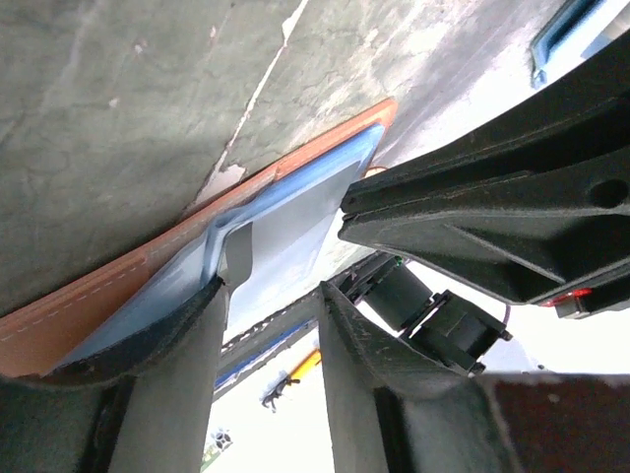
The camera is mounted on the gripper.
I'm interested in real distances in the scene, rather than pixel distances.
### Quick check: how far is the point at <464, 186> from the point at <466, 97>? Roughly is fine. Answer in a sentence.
A straight line from the point at <464, 186> to the point at <466, 97> would be 107 mm long.

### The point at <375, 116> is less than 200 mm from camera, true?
yes

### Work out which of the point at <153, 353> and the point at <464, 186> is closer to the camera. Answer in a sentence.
Between the point at <153, 353> and the point at <464, 186>, the one closer to the camera is the point at <153, 353>.

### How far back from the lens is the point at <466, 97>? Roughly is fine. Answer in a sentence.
From where the picture was taken, the point at <466, 97> is about 227 mm away.

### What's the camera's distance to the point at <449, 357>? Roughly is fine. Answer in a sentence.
The point at <449, 357> appears at a camera distance of 417 mm.

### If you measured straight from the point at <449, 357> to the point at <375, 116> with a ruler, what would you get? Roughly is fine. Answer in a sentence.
The direct distance between the point at <449, 357> and the point at <375, 116> works out to 331 mm.

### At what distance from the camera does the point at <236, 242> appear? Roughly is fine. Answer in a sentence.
The photo places the point at <236, 242> at a depth of 126 mm.

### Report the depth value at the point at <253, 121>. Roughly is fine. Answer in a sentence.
The point at <253, 121> appears at a camera distance of 96 mm.

